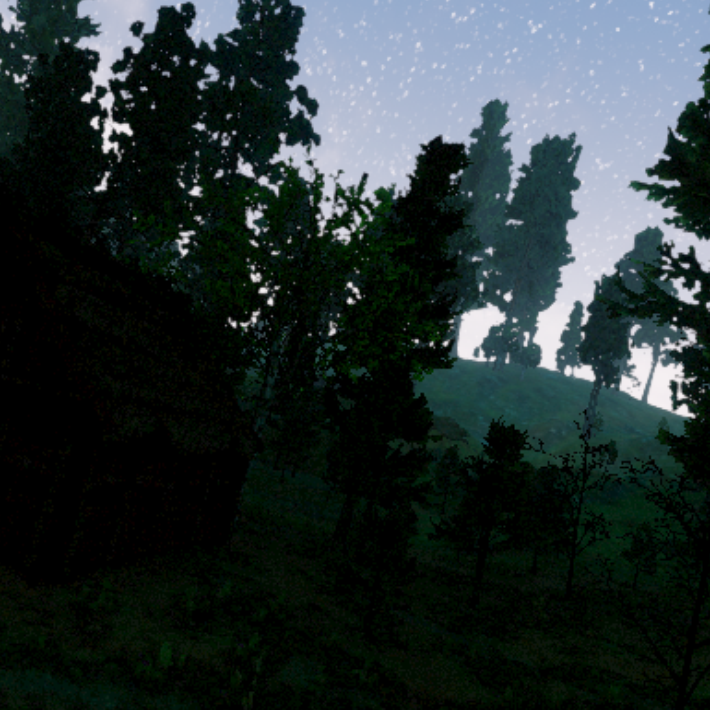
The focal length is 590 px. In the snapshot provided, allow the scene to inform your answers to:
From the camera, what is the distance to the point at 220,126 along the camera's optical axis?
210 ft

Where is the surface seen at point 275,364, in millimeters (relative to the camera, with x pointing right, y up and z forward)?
(-3250, -359, 22841)

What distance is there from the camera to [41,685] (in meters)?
7.43

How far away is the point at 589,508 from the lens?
54.5 m

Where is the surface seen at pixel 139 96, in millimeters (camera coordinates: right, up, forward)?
(-21083, 24824, 55518)

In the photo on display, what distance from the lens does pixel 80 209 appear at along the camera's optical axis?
204 ft

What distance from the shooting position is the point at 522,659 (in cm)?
1517

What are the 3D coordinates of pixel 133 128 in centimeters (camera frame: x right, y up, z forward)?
(-2291, 2312, 5873)

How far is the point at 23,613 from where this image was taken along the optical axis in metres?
9.44

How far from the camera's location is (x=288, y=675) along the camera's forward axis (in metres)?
10.0

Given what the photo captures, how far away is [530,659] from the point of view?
50.1 feet

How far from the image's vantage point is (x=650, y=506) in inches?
2238

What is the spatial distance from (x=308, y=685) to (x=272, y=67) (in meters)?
72.9
